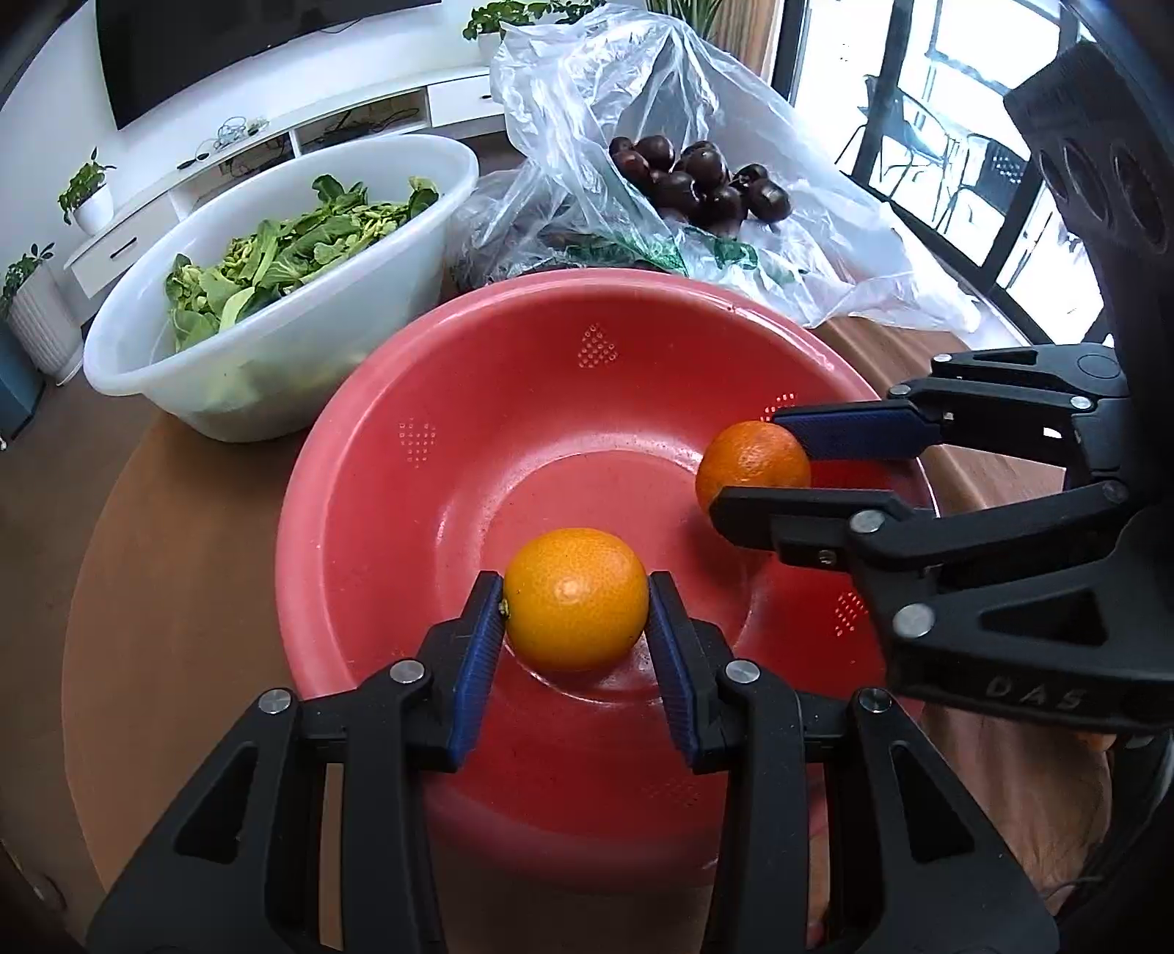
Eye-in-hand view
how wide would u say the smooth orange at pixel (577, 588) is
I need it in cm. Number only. 3.5
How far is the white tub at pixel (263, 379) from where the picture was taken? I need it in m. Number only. 0.142
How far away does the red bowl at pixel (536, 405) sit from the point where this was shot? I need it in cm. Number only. 17.6
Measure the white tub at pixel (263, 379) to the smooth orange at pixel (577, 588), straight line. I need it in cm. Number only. 14.1
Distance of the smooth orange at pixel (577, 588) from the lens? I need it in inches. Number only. 4.0
